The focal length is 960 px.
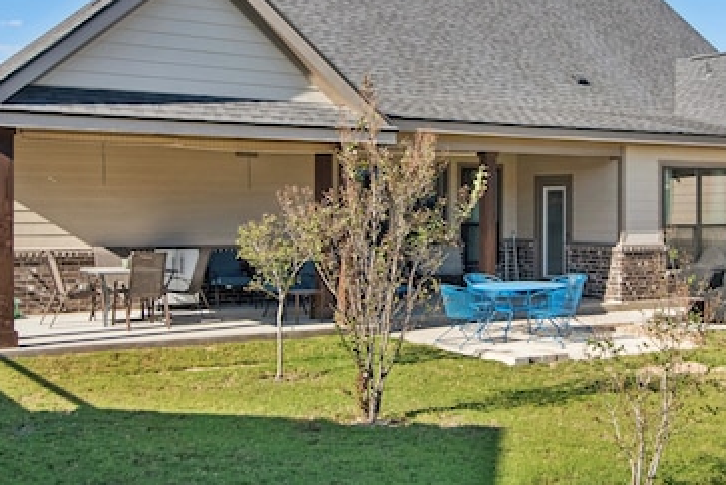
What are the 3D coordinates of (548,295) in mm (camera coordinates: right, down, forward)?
(2465, 709, 12663)

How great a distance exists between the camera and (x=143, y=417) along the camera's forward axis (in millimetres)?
8421

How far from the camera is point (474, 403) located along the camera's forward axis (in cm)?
893

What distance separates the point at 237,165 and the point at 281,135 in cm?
366

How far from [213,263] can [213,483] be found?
9829 mm

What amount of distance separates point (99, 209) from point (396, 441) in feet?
30.1

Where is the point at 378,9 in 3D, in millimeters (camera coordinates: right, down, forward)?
(299, -4532, 18696)

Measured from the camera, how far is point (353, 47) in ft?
55.6

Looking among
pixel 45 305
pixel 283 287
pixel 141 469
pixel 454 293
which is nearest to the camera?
pixel 141 469

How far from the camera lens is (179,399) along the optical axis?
9262 millimetres

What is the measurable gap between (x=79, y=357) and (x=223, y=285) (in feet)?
14.9

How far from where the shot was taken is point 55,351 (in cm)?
1176

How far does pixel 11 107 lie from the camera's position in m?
11.5

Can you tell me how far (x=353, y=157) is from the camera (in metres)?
8.62

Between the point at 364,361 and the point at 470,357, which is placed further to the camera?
the point at 470,357

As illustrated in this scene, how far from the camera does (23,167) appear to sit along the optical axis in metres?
14.8

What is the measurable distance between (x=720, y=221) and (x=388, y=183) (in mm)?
11641

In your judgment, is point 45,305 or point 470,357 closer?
point 470,357

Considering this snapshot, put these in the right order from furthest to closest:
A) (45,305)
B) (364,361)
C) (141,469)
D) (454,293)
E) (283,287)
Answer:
(45,305)
(454,293)
(283,287)
(364,361)
(141,469)

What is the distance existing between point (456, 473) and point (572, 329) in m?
7.70

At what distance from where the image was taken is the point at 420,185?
8.14 m

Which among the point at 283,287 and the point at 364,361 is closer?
the point at 364,361

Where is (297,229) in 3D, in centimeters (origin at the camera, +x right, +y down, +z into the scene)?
(-58, -12, 889)
